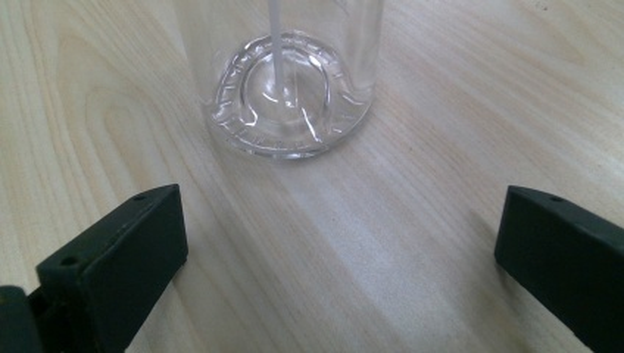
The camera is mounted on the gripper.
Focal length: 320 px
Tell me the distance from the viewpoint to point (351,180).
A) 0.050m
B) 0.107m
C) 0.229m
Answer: B) 0.107m
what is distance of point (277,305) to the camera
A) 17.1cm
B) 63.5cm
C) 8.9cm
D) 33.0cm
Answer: C) 8.9cm
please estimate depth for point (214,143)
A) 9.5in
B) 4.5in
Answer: B) 4.5in
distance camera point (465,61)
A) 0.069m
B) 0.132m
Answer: B) 0.132m
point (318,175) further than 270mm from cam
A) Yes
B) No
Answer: B) No
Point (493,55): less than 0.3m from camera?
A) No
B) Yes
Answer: B) Yes
